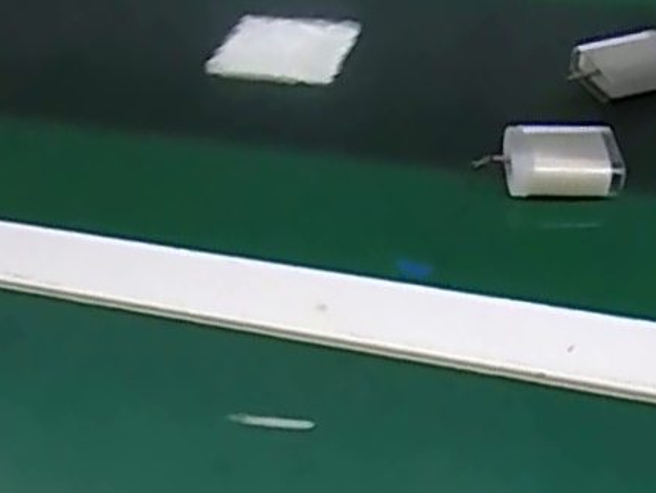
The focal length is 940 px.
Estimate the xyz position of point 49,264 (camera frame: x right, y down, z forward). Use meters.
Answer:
(-0.132, 0.008, 0.439)

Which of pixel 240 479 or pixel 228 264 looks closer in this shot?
pixel 240 479

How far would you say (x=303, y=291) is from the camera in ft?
1.307

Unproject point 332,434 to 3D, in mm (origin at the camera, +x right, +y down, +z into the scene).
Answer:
(2, 69, 347)

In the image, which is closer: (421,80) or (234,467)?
(234,467)

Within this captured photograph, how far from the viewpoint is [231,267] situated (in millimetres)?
416

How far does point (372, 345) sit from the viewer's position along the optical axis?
1.223ft

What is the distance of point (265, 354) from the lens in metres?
0.375

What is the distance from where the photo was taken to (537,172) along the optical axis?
17.63 inches

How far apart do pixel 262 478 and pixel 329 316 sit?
7.8cm

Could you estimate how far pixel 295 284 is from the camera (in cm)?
40.4

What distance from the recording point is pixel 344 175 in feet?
1.528

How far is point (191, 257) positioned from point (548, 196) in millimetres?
172

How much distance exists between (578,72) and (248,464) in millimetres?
309

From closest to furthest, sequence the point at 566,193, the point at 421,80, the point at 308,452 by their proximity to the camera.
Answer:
the point at 308,452
the point at 566,193
the point at 421,80

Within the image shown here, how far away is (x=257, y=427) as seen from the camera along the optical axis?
1.144 feet

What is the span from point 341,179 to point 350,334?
11.1cm

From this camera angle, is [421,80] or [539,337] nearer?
[539,337]

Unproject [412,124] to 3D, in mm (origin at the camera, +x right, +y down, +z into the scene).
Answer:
(75, -109, 842)

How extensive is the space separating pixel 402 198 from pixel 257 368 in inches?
5.06

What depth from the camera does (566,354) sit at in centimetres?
37.0

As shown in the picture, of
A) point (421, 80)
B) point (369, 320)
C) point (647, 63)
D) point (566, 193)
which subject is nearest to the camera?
point (369, 320)
